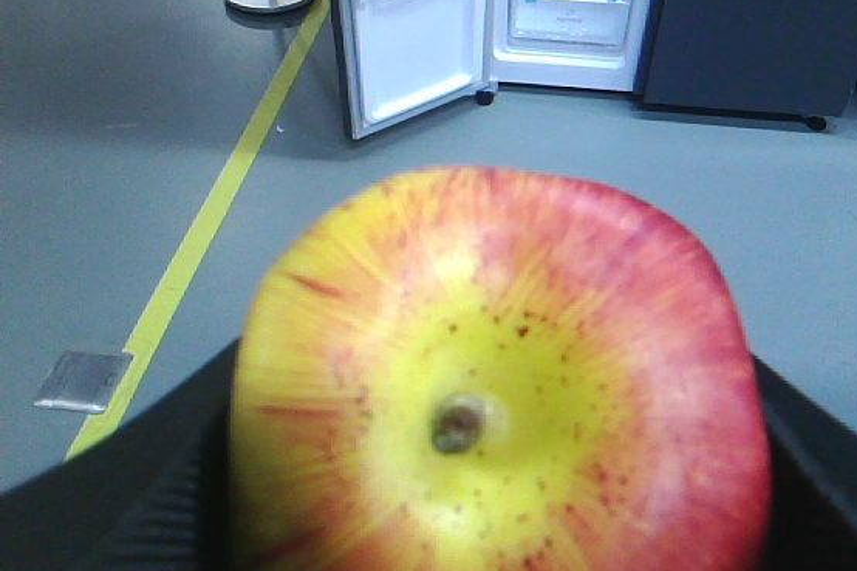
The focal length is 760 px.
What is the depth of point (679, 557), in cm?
8.0
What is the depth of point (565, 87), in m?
2.004
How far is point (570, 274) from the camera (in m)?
0.092
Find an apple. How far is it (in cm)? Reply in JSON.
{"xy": [497, 378], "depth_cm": 8.8}
